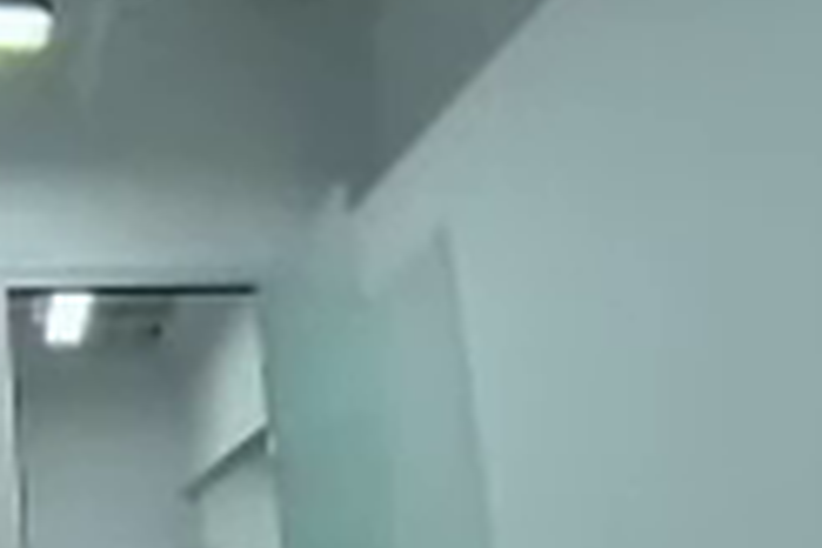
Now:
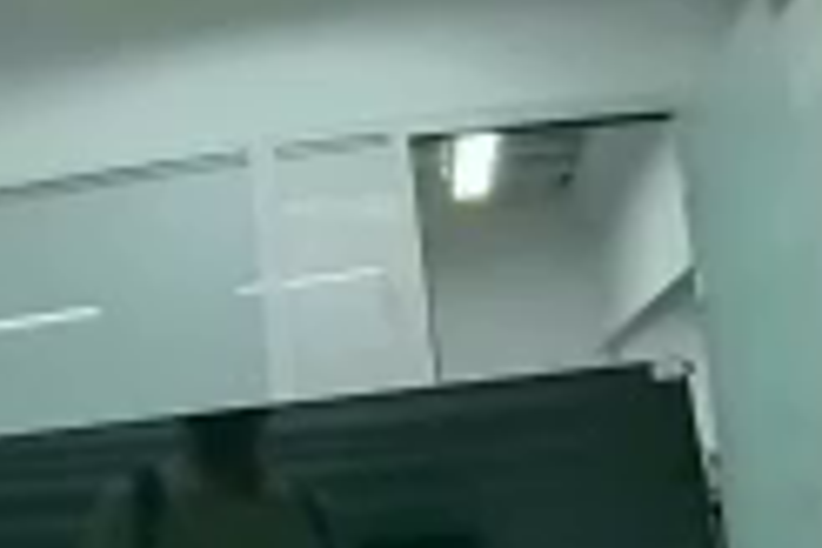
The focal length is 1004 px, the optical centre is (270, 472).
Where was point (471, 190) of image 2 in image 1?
[63, 338]
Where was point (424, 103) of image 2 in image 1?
[23, 258]
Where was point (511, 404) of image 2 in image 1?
out of view
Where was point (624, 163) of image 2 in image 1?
[208, 327]
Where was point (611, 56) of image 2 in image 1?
[202, 231]
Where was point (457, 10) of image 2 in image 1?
[62, 173]
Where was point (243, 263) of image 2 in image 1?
out of view
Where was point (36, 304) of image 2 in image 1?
out of view
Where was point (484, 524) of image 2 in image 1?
out of view
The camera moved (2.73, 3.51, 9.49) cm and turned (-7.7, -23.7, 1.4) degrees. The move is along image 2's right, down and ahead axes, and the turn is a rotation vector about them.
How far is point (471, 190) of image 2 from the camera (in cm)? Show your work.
Same point in image 1: (63, 338)
Lens distortion: small
Without the rotation = (63, 338) rotated by (7.7, 23.7, -1.4) degrees = (480, 195)
Parallax in x = 480 - 471 = 9 px, too small to triangulate
Estimated depth: about 341.4 cm
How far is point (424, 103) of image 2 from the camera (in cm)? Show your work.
Same point in image 1: (23, 258)
Lens distortion: too large to triangulate
Estimated depth: about 310.3 cm
